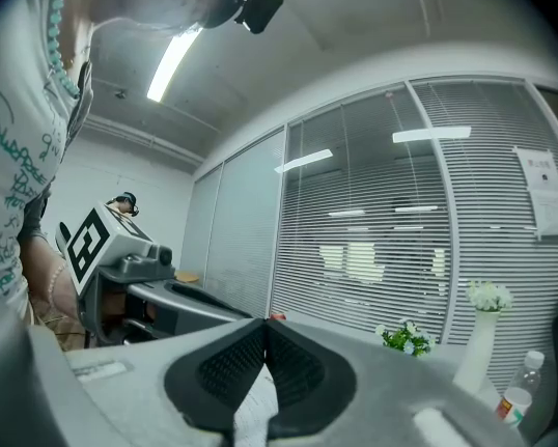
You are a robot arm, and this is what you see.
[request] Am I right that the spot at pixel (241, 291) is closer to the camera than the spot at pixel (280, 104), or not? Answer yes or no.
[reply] yes
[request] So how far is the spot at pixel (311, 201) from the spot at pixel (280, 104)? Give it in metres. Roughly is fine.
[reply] roughly 1.5 meters
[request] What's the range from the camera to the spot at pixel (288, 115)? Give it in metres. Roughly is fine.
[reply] roughly 1.6 meters
